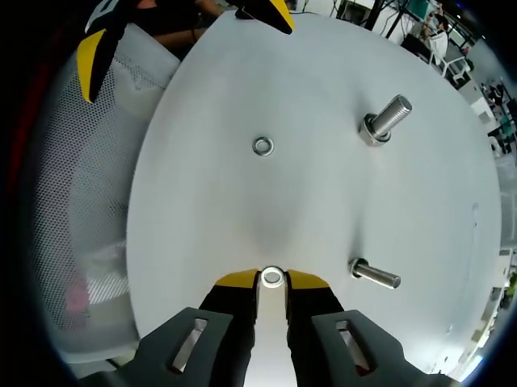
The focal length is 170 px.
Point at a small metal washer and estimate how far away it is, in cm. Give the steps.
Position in the image: (262, 141)
Endpoints: (253, 146), (273, 146)
Size in pixels = 273 − 253 = 20 px
Real size ≈ 1.8 cm
Depth = focal length × real size / size in pixels = 170 × 1.8 / 20 = 15.3 cm
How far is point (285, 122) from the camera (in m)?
0.156
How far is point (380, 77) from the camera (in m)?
0.174
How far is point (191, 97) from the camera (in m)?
0.167
